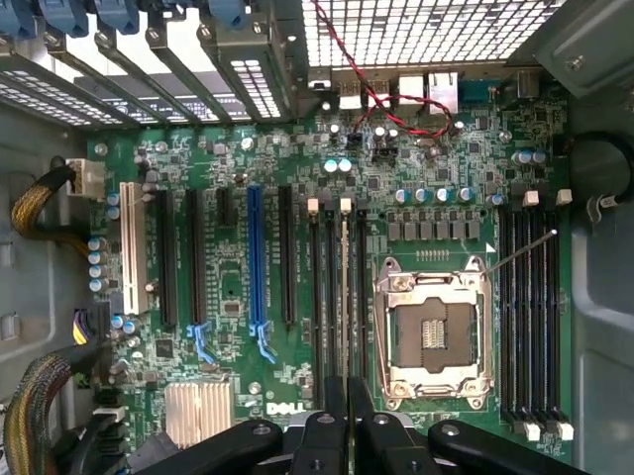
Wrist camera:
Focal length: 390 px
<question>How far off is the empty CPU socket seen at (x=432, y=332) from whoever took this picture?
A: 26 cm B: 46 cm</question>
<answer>A</answer>
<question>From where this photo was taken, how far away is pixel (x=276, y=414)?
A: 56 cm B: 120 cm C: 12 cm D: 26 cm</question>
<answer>D</answer>
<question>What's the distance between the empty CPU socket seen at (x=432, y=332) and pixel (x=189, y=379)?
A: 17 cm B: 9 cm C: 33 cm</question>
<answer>A</answer>
